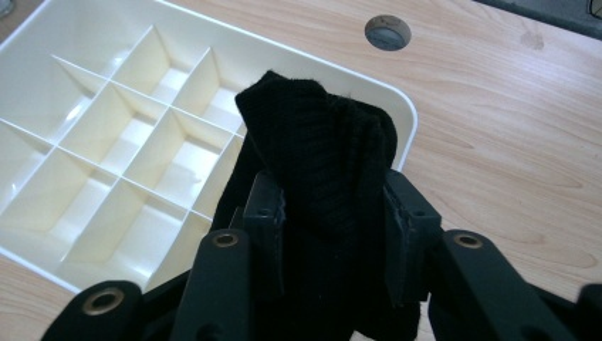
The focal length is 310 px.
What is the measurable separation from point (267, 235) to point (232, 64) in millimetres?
225

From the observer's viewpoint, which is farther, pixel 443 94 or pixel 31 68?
pixel 443 94

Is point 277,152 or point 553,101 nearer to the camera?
point 277,152

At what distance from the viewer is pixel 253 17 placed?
13.13 inches

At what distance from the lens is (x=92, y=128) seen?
0.25m

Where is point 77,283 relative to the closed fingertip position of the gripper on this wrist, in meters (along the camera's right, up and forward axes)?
(-0.134, -0.057, 0.059)

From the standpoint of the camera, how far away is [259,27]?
32.9 centimetres

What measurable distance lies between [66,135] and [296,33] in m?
0.23

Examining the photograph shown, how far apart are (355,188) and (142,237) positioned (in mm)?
219

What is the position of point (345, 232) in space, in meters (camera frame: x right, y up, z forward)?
(0.012, -0.016, 0.082)

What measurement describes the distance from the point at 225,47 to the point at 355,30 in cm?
15.2

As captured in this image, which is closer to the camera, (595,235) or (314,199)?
(314,199)

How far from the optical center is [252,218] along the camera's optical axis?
7.3cm

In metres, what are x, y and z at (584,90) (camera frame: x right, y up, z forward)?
(0.283, 0.080, 0.305)

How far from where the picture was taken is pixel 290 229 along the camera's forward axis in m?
0.09

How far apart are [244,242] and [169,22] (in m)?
0.25

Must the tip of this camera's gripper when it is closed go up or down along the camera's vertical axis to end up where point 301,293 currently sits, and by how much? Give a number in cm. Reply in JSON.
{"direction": "down", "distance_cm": 2.6}

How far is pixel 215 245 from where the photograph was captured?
6.7 centimetres

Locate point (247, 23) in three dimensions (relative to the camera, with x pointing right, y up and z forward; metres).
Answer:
(-0.057, 0.158, 0.331)

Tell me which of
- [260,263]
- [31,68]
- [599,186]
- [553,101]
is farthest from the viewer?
[553,101]

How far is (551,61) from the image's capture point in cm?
31.8

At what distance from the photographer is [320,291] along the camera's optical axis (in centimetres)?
8.1

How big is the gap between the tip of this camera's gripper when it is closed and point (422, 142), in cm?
20.2

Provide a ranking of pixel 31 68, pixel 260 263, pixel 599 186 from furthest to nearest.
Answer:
1. pixel 599 186
2. pixel 31 68
3. pixel 260 263

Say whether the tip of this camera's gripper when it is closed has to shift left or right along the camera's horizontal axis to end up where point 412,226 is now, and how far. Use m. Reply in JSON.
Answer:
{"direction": "right", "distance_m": 0.017}

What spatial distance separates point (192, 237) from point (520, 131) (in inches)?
12.05

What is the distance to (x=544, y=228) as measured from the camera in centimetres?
25.6
